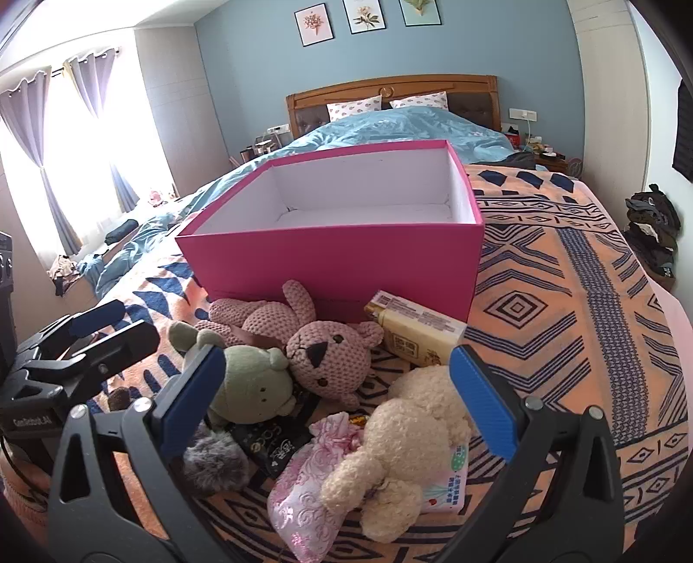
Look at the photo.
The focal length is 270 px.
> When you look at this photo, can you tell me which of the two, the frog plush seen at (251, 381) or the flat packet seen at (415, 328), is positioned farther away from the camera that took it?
The flat packet.
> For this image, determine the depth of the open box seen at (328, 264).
19.4 cm.
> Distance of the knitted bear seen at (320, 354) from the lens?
16.1 cm.
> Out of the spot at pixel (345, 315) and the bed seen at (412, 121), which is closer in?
The spot at pixel (345, 315).
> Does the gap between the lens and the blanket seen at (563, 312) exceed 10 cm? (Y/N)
Y.
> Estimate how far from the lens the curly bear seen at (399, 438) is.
11.1 cm.
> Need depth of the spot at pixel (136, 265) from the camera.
48.4 cm.
